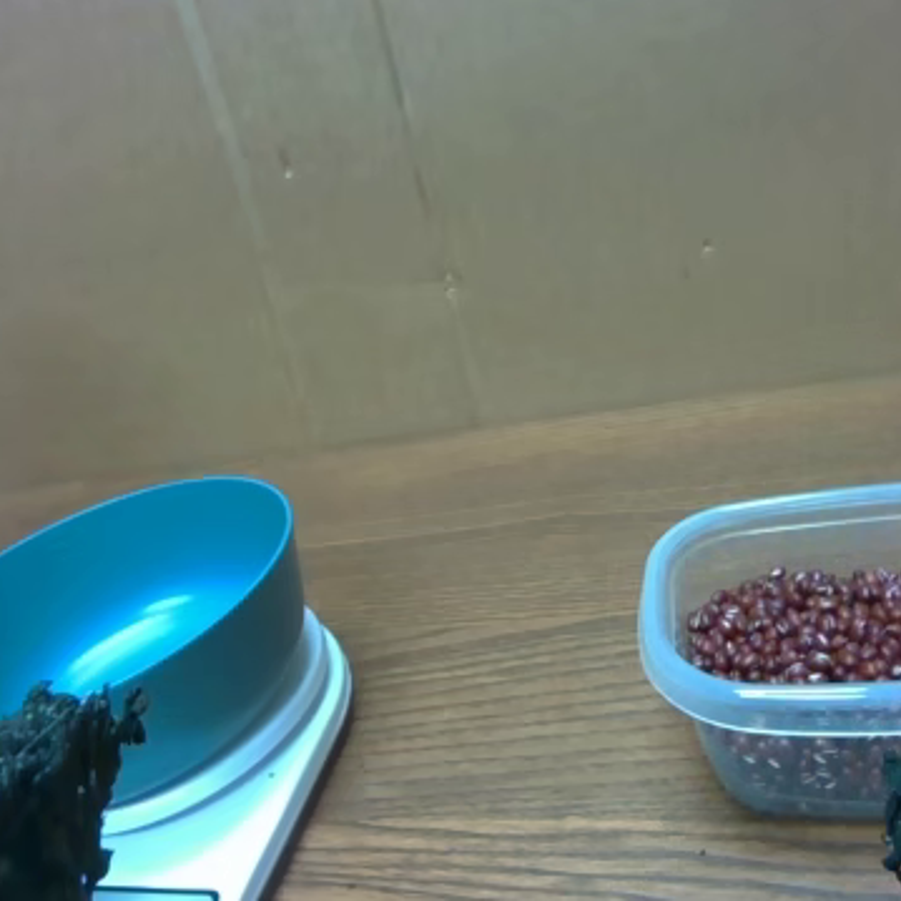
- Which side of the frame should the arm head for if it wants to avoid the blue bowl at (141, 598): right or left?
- right
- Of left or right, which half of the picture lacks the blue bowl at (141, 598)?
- right
